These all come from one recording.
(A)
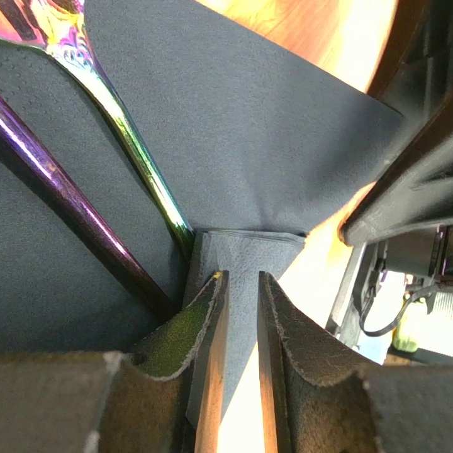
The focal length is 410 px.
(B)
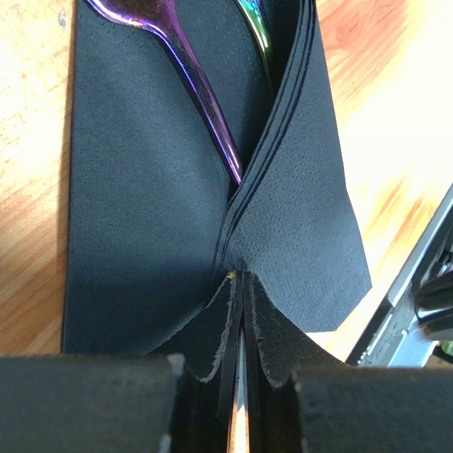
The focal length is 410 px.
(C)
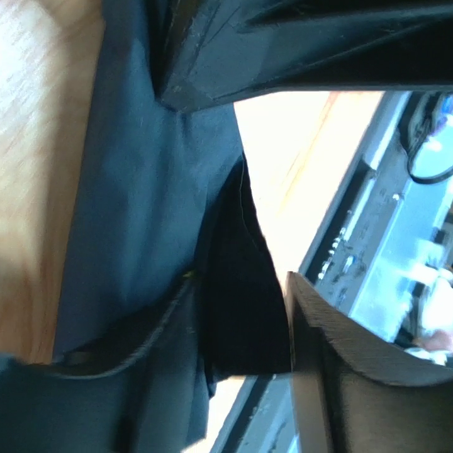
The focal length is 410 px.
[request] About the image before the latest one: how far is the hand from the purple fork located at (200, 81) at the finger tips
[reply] 0.07 meters.
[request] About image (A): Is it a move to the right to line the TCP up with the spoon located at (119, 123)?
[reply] No.
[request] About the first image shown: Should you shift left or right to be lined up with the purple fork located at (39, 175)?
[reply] Left.
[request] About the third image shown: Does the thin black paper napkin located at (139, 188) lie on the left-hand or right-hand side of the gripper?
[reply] Left.
